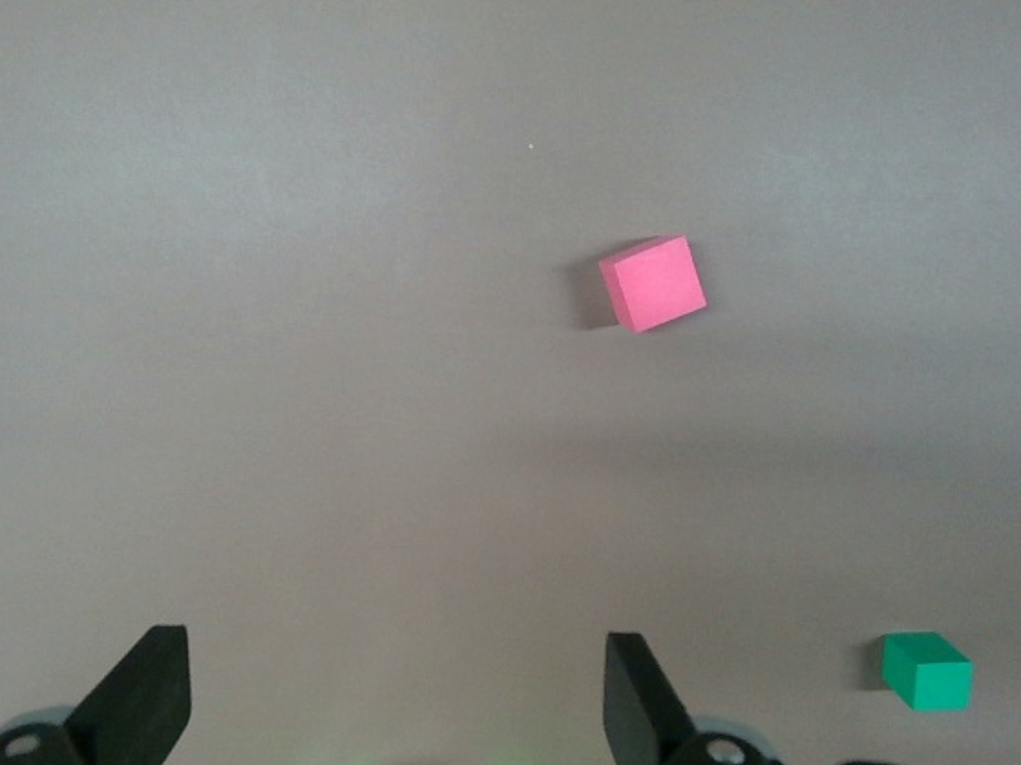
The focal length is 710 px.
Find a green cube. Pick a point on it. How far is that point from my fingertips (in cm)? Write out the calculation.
Where the fingertips would meet: at (397, 671), depth ≈ 16.4 cm
Green cube: at (930, 674), depth ≈ 63.7 cm
Forward = object depth − fingertip depth = 63.7 − 16.4 = 47.3 cm
Right of the fingertips ≈ 45.4 cm
Down from the fingertips ≈ 18.4 cm
Straight-line distance = √(forward² + right² + down²) = √(47.3² + 45.4² + 18.4²) = 68.1 cm
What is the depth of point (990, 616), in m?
0.68
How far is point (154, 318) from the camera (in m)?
0.64
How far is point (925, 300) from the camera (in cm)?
61.2
